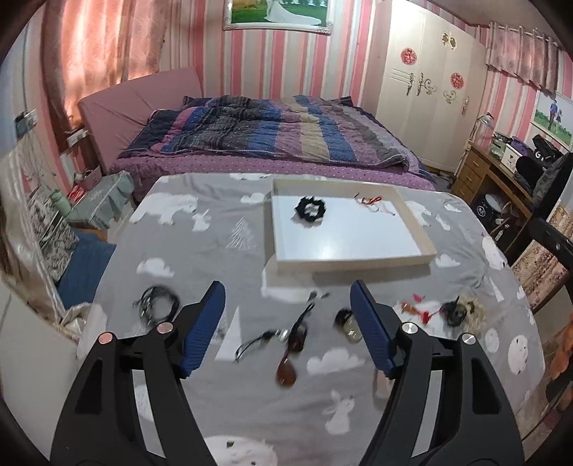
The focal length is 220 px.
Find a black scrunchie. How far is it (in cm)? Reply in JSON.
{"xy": [307, 201], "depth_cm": 47.3}
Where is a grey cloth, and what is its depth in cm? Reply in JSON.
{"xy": [261, 416], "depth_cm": 19.7}
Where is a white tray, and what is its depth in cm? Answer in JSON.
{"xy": [353, 237], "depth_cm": 43.6}
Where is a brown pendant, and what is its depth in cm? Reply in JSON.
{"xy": [285, 372], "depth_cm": 24.2}
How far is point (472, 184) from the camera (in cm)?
178.7
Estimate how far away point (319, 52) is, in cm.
211.7
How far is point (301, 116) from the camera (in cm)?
166.1
